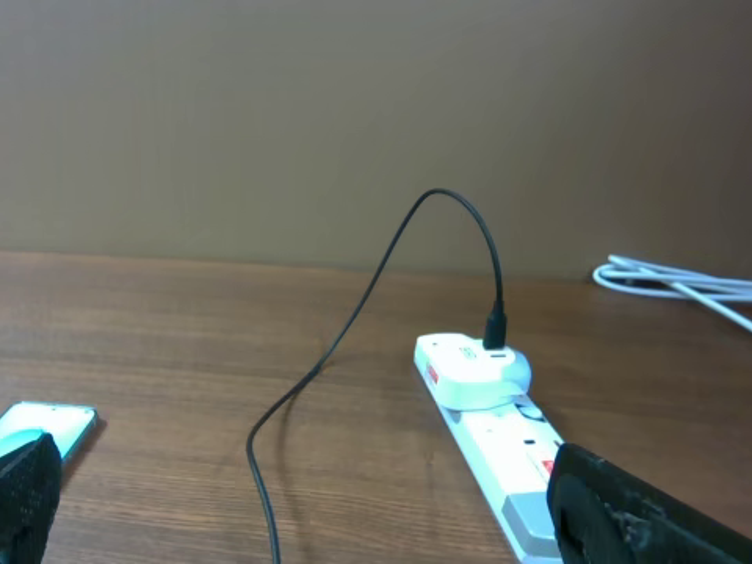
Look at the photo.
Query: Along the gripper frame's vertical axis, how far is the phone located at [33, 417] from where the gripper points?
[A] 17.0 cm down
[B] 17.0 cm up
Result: [A]
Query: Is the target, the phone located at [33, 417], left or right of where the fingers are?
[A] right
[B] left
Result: [B]
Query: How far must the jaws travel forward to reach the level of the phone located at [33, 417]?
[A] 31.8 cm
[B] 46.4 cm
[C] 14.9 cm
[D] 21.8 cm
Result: [D]
